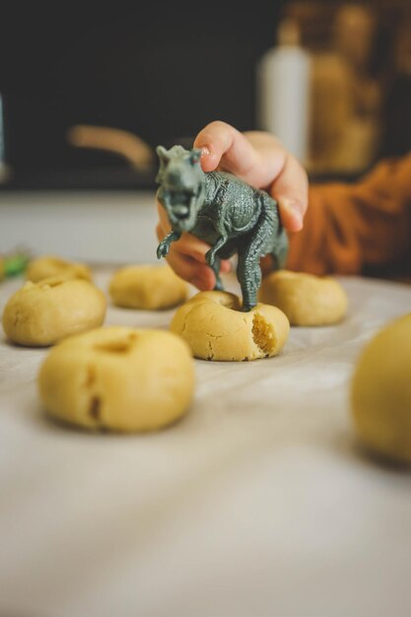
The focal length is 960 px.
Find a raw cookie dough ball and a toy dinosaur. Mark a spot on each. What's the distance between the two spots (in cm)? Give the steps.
Raw cookie dough ball: pixel (117, 379), depth ≈ 34.5 cm
Toy dinosaur: pixel (219, 217), depth ≈ 41.0 cm
Difference in the image plane ≈ 7.5 cm
Depth difference = 41.0 - 34.5 = 6.5 cm
Straight-line distance = √(difference in the image plane² + depth difference²) = √(7.5² + 6.5²) = 9.9 cm
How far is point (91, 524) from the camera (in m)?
0.30
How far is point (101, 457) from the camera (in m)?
0.33
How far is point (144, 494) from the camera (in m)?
0.31
